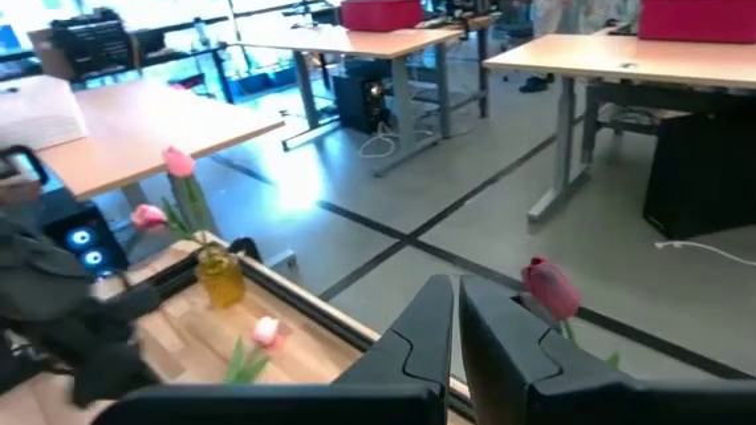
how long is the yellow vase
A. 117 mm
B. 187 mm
A. 117 mm
